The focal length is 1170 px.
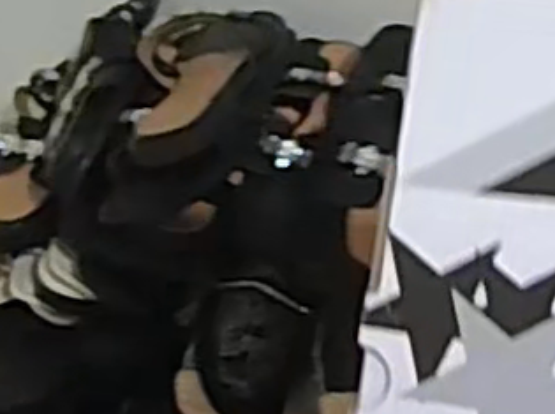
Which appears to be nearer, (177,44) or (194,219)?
(194,219)

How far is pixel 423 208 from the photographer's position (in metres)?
0.35

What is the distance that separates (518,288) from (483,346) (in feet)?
0.07

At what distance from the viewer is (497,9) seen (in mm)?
380

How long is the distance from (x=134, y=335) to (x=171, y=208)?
7.40 inches

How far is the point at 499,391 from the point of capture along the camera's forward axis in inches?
12.83

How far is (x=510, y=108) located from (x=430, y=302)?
2.73 inches

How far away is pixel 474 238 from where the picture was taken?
348mm

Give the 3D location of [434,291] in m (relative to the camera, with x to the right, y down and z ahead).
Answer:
(0.046, 0.025, 0.342)

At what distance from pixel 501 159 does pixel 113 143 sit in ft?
1.50

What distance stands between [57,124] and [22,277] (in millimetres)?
127

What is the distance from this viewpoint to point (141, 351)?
2.980 ft

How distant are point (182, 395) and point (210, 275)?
9.3cm

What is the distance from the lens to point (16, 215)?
2.866 ft

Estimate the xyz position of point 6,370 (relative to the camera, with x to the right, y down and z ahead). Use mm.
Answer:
(-211, 127, 896)

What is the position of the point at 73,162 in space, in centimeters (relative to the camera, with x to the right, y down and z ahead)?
(-14.0, -3.0, 79.4)

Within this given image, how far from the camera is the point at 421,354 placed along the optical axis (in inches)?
13.10

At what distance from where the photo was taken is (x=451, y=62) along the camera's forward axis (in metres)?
0.37

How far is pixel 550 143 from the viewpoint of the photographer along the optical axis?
14.18 inches

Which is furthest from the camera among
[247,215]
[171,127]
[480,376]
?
[247,215]

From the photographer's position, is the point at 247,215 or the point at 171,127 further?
the point at 247,215

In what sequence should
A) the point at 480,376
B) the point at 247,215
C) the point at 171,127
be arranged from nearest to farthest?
the point at 480,376
the point at 171,127
the point at 247,215

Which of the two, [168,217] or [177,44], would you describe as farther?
[177,44]
